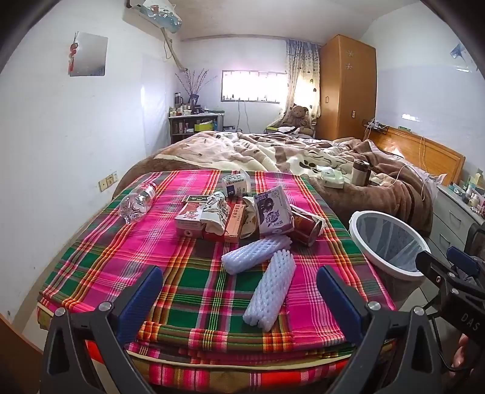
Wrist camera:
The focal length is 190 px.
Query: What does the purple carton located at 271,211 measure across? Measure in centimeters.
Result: 5.3 centimeters
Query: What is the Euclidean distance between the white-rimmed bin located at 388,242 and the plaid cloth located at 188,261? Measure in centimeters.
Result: 52.1 centimeters
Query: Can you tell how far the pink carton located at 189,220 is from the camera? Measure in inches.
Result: 11.9 inches
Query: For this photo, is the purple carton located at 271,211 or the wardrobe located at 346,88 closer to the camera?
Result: The purple carton
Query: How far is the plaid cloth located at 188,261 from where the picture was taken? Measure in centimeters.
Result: 27.1 centimeters
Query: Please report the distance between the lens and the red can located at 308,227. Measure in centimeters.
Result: 28.9 centimeters
